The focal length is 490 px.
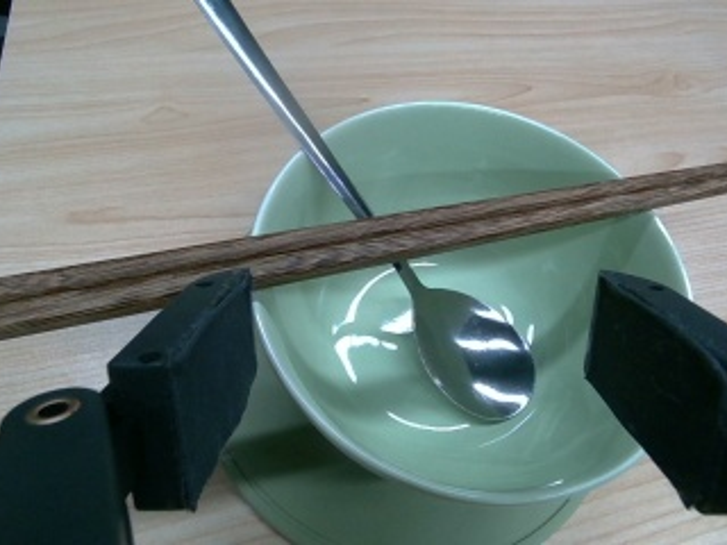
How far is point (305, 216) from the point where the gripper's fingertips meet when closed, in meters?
0.057

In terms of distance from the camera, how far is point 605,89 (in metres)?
0.290

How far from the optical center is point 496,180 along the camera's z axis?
0.577ft

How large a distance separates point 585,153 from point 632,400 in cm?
9.8

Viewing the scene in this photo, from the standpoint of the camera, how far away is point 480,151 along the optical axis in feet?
0.560

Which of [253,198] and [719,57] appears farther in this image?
[719,57]

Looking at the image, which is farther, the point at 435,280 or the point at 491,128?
the point at 435,280

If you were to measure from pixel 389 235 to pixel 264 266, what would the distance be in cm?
2.8

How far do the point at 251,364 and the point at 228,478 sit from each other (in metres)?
0.083

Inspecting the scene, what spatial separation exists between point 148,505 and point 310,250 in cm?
5.3

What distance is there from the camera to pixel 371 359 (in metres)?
0.175

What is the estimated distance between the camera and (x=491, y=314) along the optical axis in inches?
6.52

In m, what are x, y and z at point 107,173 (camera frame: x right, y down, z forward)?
(-0.113, -0.044, 0.220)

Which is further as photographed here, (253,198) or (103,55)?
(103,55)

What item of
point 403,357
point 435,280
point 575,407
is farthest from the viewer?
point 435,280

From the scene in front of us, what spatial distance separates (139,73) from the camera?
0.834ft

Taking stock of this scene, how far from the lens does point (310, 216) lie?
15.6cm

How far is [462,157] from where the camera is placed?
17.3 centimetres

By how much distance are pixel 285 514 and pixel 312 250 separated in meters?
0.096

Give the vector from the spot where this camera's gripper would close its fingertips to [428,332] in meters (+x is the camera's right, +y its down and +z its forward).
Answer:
(0.009, 0.012, 0.047)

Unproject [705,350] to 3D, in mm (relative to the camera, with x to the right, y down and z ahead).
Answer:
(48, 11, 68)

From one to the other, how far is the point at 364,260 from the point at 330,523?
3.77 inches

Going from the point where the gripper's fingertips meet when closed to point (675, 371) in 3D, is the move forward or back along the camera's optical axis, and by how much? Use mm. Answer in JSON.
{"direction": "back", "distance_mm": 40}

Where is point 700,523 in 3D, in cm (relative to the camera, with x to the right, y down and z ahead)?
(11.9, 8.8, 16.9)

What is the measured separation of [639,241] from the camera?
5.86 inches

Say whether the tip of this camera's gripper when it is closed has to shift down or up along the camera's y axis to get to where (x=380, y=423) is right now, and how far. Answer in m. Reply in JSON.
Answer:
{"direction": "down", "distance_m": 0.042}

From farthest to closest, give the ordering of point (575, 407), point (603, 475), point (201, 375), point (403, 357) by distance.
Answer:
point (403, 357), point (575, 407), point (603, 475), point (201, 375)
